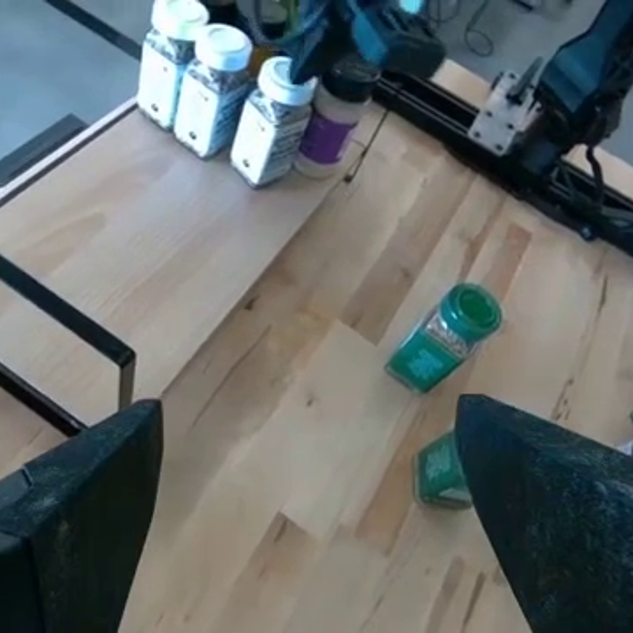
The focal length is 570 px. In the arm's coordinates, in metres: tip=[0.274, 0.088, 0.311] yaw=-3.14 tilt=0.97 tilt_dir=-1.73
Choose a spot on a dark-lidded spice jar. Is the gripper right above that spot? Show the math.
Dark-lidded spice jar: at (456, 326)
Where the gripper would land: (158, 624)
Gap right in the image ≈ 0.194 m
Gap up in the image ≈ 0.192 m
Image right, in the arm's axes = (cos(yaw), sin(yaw)) = (cos(-3.14), sin(-3.14)) = (-1.000, -0.002)
Image up, in the arm's axes = (-sin(yaw), cos(yaw)) = (0.002, -1.000)
Move = gap right × image right + gap up × image up = 0.194 × (-1.000, -0.002) + 0.192 × (0.002, -1.000) = (-0.194, -0.192) m
Goal = tip + move = (0.274, 0.088) + (-0.194, -0.192) = (0.080, -0.104) m
Length of the move = √((-0.194)² + (-0.192)²) = 0.273 m
Lined up (within 0.02 m)? 0.273 ≥ 0.02, so no
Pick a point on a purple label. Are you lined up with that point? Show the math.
Purple label: at (327, 132)
Where the gripper would land: (158, 624)
Gap right in the image ≈ 0.104 m
Gap up in the image ≈ 0.378 m
Image right, in the arm's axes = (cos(yaw), sin(yaw)) = (cos(-3.14), sin(-3.14)) = (-1.000, -0.002)
Image up, in the arm's axes = (-sin(yaw), cos(yaw)) = (0.002, -1.000)
Move = gap right × image right + gap up × image up = 0.104 × (-1.000, -0.002) + 0.378 × (0.002, -1.000) = (-0.103, -0.378) m
Goal = tip + move = (0.274, 0.088) + (-0.103, -0.378) = (0.171, -0.290) m
Length of the move = √((-0.103)² + (-0.378)²) = 0.392 m
Lined up (within 0.02 m)? 0.392 ≥ 0.02, so no
